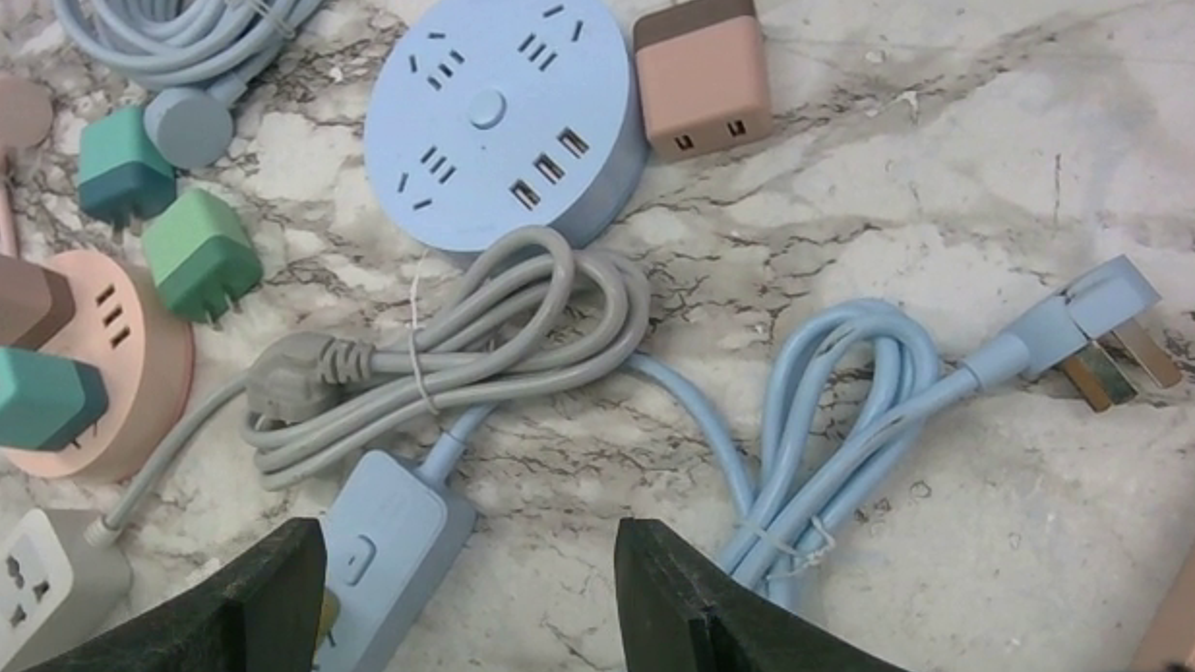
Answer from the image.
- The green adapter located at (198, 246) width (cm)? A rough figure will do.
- 5 centimetres
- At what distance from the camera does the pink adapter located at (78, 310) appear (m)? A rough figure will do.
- 0.39 metres
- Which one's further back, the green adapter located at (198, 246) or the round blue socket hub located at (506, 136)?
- The green adapter
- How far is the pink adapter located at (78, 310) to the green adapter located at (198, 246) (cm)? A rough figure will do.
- 7 centimetres
